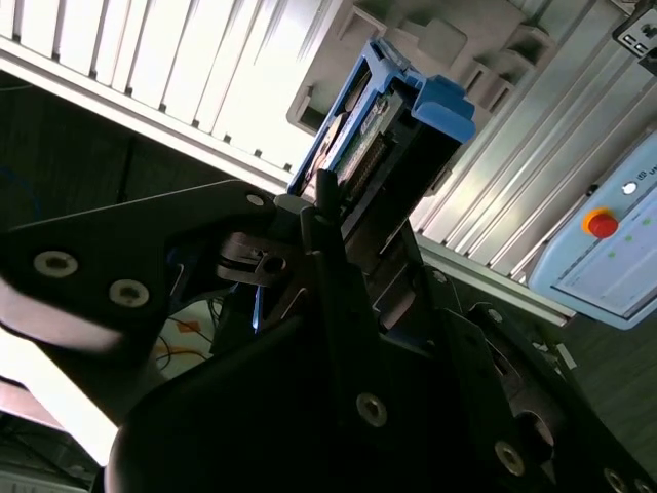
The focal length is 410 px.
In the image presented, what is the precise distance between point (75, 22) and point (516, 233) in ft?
1.910

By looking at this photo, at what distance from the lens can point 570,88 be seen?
17.80 inches

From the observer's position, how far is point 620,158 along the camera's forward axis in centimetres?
46.4

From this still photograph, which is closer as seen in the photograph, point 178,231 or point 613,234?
point 178,231

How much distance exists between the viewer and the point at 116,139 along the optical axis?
1.299 meters

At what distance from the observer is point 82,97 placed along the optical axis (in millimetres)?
459

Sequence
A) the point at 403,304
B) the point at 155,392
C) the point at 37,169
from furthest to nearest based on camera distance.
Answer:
the point at 37,169, the point at 403,304, the point at 155,392

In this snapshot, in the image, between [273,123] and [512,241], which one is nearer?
[273,123]

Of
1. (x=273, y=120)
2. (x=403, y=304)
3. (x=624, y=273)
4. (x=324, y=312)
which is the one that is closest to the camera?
(x=324, y=312)

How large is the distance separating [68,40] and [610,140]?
62.7 centimetres

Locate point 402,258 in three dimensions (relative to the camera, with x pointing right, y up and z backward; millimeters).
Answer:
(25, -5, -134)

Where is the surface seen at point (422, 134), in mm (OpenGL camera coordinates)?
(29, 34, -125)

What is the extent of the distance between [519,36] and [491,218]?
22.4 centimetres

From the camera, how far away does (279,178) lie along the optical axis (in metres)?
0.512

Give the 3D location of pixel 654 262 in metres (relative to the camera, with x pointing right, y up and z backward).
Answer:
(0.445, -0.025, -0.547)

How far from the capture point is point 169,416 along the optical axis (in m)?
0.060

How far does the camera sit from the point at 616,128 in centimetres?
47.6

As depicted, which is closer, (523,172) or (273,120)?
(273,120)

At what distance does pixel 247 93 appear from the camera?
460 mm

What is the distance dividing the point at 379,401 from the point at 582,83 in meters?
0.513

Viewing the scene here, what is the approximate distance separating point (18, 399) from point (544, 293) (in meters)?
0.600

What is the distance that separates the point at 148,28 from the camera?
0.424 metres

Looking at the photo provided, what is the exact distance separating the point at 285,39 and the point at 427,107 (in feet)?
1.204
